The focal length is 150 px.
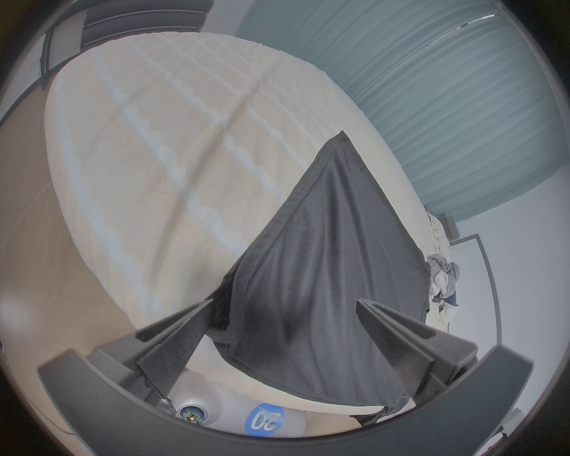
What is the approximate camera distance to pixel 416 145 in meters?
1.07

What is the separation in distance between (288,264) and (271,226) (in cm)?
3.9

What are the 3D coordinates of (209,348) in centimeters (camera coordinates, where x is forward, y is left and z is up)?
(8.8, 5.5, -8.9)

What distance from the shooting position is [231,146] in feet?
0.49

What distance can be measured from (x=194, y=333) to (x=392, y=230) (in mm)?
410

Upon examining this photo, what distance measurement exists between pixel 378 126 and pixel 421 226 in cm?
107.5

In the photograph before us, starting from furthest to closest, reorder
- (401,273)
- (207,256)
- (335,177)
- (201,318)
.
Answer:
(401,273) → (335,177) → (207,256) → (201,318)

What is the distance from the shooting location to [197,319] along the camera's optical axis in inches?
2.69

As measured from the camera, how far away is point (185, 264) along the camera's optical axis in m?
0.10

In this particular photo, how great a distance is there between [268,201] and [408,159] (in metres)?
1.74

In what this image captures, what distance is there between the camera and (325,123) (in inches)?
12.83

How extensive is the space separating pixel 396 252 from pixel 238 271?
1.171 feet

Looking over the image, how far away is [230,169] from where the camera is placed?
141mm

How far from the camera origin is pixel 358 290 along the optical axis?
0.19 m

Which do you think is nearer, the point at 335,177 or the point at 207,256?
the point at 207,256

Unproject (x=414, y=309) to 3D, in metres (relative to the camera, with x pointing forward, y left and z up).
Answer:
(0.303, -0.345, -0.217)

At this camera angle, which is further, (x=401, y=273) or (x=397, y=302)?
(x=401, y=273)

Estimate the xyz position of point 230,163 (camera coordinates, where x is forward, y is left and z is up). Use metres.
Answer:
(0.144, 0.055, 0.065)

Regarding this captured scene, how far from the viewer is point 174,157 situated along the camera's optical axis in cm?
11.1

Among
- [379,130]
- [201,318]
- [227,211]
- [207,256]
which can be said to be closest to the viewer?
[201,318]

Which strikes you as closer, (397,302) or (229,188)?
(229,188)

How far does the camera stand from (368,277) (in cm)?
21.0

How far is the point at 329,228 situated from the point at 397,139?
63.85 inches
